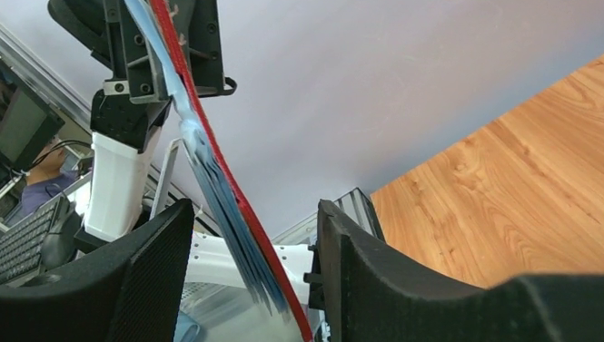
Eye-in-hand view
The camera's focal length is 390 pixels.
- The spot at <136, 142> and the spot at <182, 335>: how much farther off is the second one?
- Around 423 millimeters deeper.
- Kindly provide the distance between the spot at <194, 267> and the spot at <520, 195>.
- It's about 462 millimeters.
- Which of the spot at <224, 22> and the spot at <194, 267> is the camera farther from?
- I think the spot at <224, 22>.
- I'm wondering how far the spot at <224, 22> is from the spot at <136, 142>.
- They're about 341 millimeters apart.
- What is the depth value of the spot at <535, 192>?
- The depth is 567 millimeters.
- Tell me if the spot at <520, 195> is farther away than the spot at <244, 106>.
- No
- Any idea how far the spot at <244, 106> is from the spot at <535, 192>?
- That's roughly 479 millimeters.
